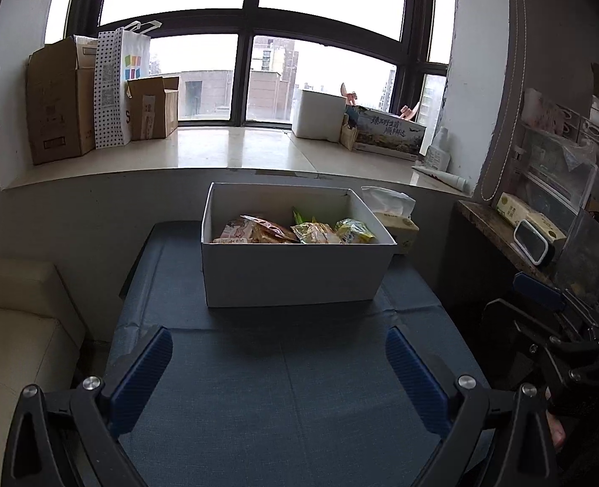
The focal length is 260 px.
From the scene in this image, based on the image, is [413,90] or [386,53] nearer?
[386,53]

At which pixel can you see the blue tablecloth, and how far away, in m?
(277,403), 0.268 m

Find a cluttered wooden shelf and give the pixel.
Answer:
[509, 230]

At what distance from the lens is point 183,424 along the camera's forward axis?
22.0 cm

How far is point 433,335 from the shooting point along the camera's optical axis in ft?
1.28

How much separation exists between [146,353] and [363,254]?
334 mm

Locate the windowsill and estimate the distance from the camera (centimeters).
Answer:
[222, 150], 63.2 centimeters

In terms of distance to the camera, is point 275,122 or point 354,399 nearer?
point 354,399

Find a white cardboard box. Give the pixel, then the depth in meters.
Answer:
(294,274), 0.369 meters

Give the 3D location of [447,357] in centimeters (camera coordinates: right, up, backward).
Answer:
(25.1, -18.6, -35.3)

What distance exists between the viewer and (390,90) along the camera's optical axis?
1.02m

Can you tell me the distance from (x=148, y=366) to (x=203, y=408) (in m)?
0.22

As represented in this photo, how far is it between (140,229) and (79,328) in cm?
52.6

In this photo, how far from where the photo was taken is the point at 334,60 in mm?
906

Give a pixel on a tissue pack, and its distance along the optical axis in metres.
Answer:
(395, 221), 0.545 metres

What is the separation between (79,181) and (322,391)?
2.145ft

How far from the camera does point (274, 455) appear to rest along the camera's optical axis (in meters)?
0.21

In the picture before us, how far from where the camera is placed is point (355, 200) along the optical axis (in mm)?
516

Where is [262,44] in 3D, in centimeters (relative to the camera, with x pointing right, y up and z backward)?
(-13.1, 80.5, -81.1)

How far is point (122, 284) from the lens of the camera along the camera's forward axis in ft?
2.01

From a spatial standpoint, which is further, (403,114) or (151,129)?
(403,114)

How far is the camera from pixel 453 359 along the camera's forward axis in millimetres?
351
